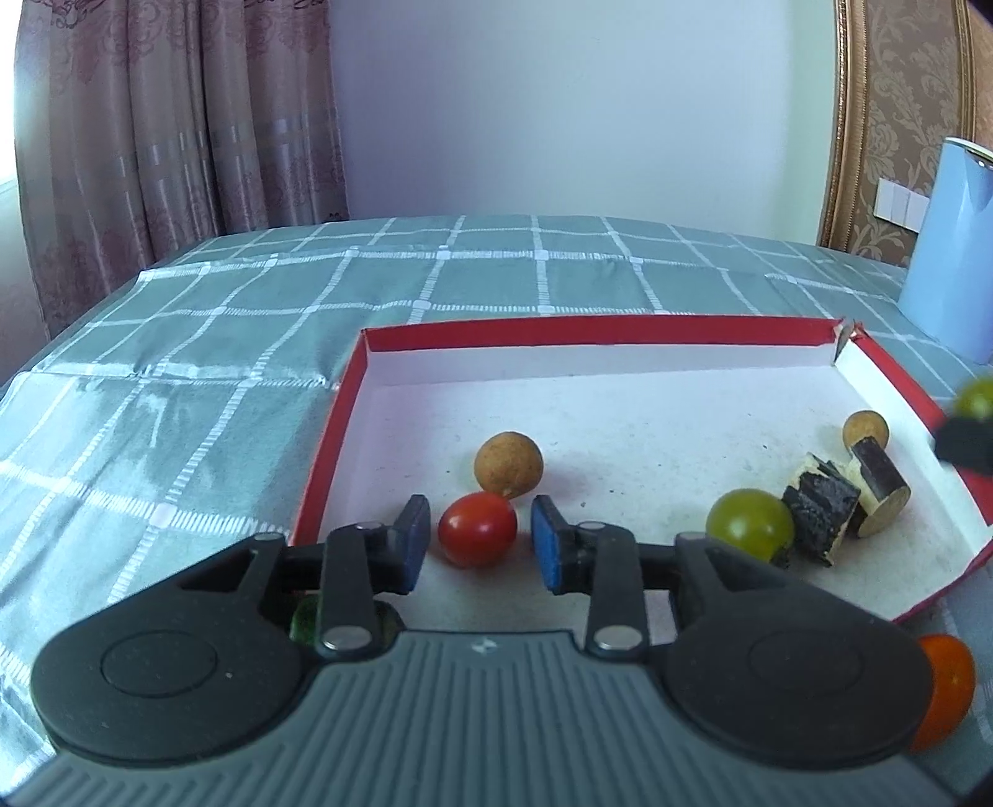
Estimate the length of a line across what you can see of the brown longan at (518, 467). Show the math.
Physical span ≈ 2.6 cm
Edges: (477, 453), (542, 476)
Span in pixels = √((542 − 477)² + (476 − 453)²) = 69 px
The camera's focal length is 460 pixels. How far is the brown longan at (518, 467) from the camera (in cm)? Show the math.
Distance from the camera = focal length × physical span / span in pixels = 460 × 2.6 / 69 = 17.3 cm
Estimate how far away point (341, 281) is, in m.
0.377
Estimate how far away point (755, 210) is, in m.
0.875
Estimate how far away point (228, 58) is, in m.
0.634
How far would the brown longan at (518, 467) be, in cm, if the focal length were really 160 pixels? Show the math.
Distance from the camera = focal length × physical span / span in pixels = 160 × 2.6 / 69 = 6.0 cm
